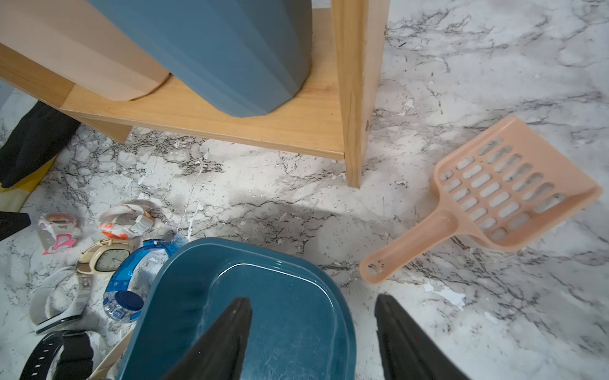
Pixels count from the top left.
Looking down the gripper's axis, the fingertips are behind the beige watch at pixel (102,257) by 12 centimetres.
The along-axis distance from the fingertips to the blue watch at pixel (123,304) works out to 8 centimetres.
Compared with the fingertips, the blue watch at pixel (123,304) sits off to the side by 19 centimetres to the left.
The TCP must translate sideways to align with the beige watch at pixel (102,257), by 23 centimetres to the left.
